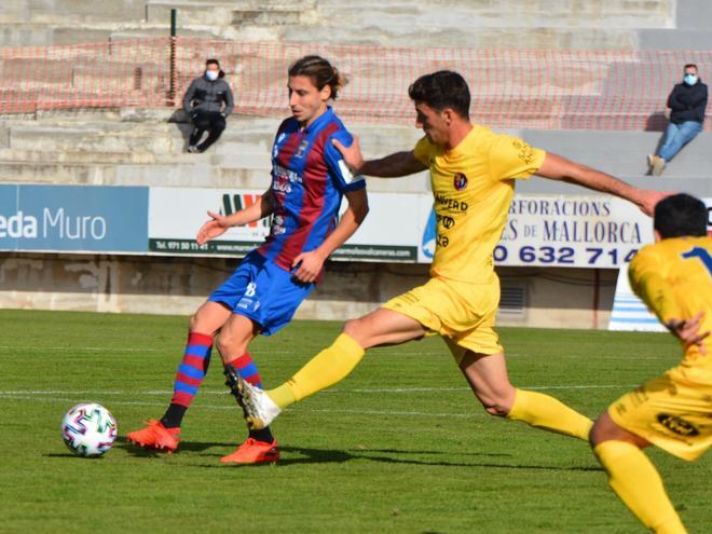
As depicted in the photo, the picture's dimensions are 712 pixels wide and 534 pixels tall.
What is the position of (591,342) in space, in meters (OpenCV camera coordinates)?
(3.27, 1.05, 44.23)

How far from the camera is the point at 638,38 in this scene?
61.3m

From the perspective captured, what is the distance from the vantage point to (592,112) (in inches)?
2336

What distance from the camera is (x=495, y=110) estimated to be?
60.0m

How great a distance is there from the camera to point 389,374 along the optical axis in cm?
3222

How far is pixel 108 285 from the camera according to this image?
53893 millimetres

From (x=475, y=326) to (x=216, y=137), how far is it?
39.1 meters

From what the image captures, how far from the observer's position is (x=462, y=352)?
1774cm

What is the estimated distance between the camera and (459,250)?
17.6 metres

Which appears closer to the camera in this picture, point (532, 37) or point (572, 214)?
point (572, 214)

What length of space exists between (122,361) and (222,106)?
23.5 m

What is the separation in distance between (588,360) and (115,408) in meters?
13.1

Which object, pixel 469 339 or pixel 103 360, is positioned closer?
pixel 469 339

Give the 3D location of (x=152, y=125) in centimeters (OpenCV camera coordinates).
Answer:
(-371, -258, 5809)

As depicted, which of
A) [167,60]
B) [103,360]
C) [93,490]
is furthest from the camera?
[167,60]

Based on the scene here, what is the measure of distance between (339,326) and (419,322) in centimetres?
3212

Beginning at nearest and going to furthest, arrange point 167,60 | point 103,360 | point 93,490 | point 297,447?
point 93,490, point 297,447, point 103,360, point 167,60

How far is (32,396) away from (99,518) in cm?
1125

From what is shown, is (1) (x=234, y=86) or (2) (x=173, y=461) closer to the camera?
(2) (x=173, y=461)

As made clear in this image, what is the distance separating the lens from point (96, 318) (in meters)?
49.4

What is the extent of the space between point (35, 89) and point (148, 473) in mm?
45505

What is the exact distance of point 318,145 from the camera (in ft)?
61.7

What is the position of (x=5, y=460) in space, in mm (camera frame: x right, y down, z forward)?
(-2002, 1104, 18213)
